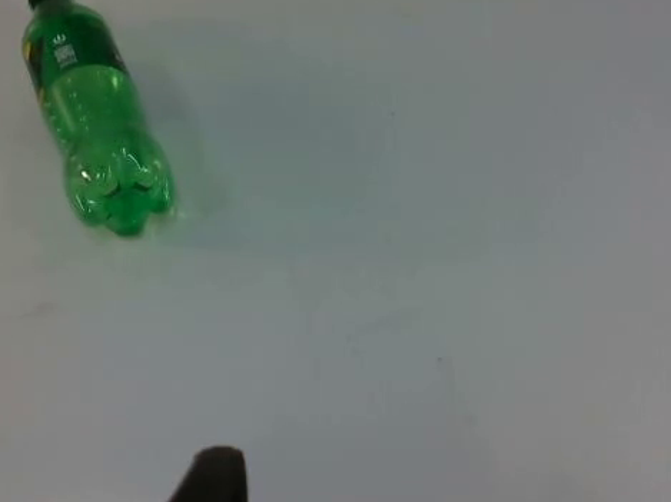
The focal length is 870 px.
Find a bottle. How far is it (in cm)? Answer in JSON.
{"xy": [116, 168], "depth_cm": 50.0}
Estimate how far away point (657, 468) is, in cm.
42.3
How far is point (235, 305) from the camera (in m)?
0.493
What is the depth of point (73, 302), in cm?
49.8
